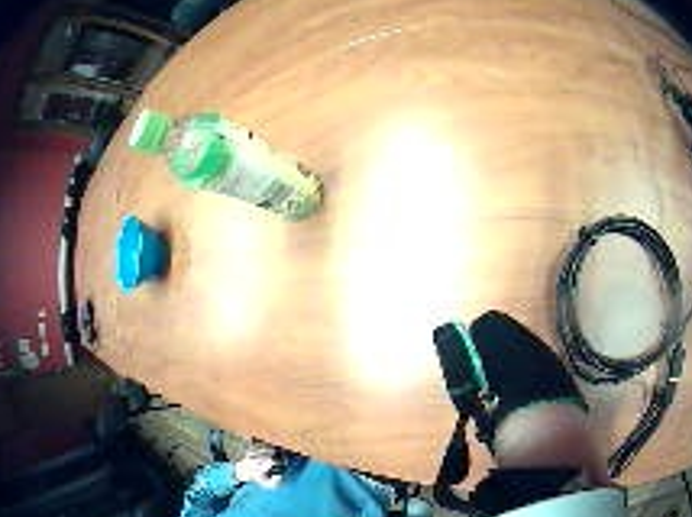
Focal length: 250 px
**Question:** Give me the range from the camera to point <357, 421>. In inches, please. Round it.
**Answer:** Around 12 inches

**Question:** How far does point <379, 169> sit from point <324, 450>? In inches, please. Round it.
**Answer:** Around 16 inches

**Question:** Q: distance between point <337, 344> and point <357, 421>? In inches, please. Round it.
**Answer:** Around 4 inches

**Question:** From the camera, how far is point <412, 169>? In inches, please. Round it.
**Answer:** Around 12 inches

**Question:** What's nearer the camera in this picture, point <502, 292> or point <379, 169>?
**Answer:** Point <502, 292>

**Question:** Please tell me the depth of point <324, 450> as seen from the camera. In inches, please. Round it.
**Answer:** Around 12 inches

**Question:** What depth does the camera see point <402, 324> at? In inches, please. Round it.
**Answer:** Around 12 inches

